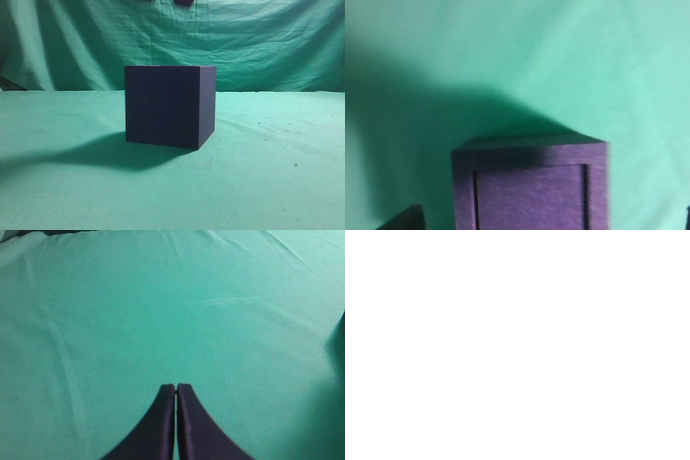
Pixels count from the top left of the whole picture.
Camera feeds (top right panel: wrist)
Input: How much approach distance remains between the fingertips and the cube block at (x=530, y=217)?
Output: 2 in
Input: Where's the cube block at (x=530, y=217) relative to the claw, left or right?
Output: left
